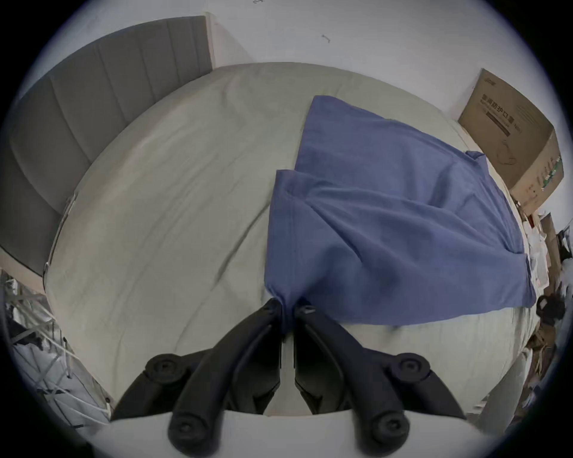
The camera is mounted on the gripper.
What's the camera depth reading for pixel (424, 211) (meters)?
0.132
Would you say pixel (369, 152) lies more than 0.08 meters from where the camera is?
yes
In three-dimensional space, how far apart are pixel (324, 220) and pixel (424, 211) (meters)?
0.107
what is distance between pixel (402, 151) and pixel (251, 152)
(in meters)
0.215
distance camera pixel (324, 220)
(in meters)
0.133
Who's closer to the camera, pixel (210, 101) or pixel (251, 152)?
pixel (251, 152)
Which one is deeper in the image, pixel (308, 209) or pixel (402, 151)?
pixel (402, 151)
